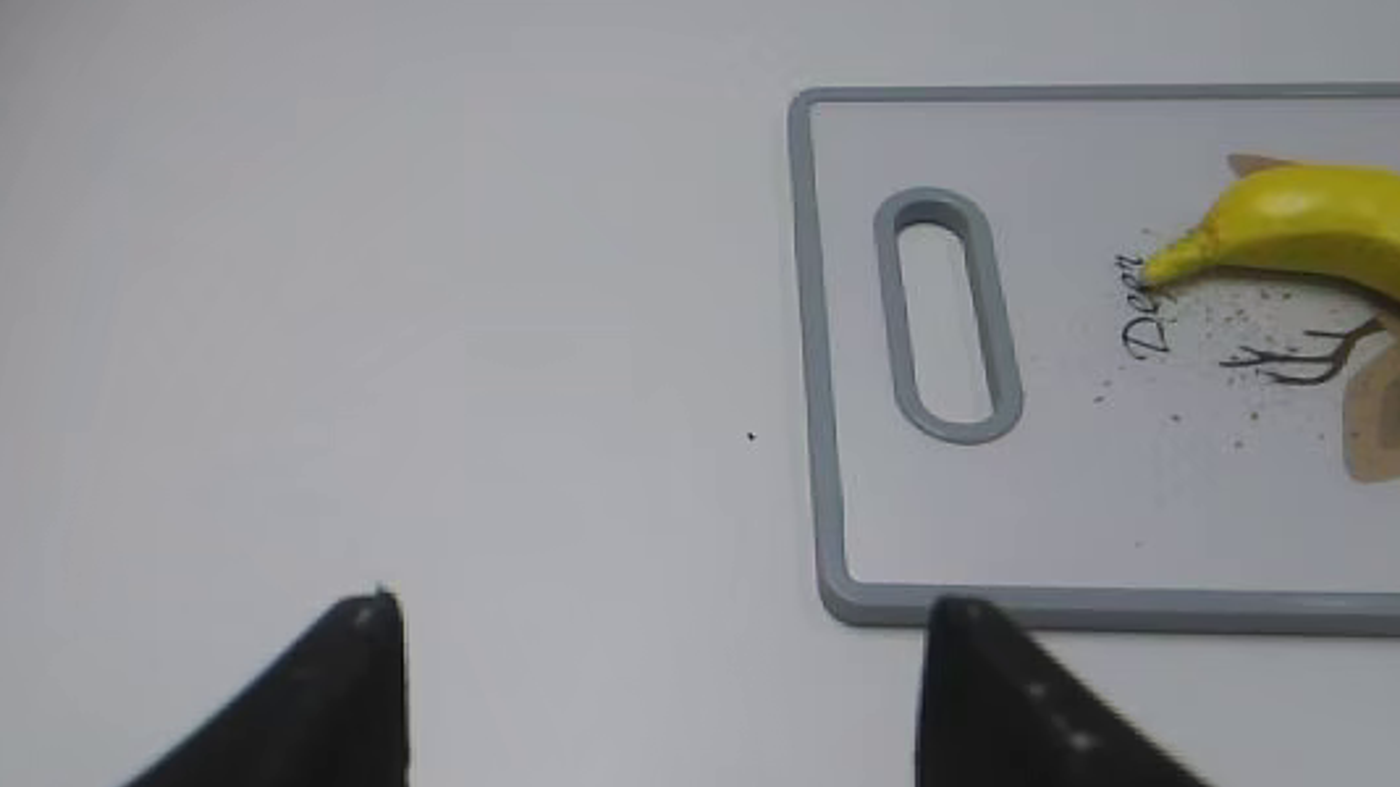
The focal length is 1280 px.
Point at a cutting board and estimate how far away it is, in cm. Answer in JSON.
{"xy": [1141, 476], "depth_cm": 38.9}
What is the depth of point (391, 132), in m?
0.51
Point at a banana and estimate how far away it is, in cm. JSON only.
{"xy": [1385, 232], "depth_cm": 41.1}
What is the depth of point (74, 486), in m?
0.40
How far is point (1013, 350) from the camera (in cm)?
42.0
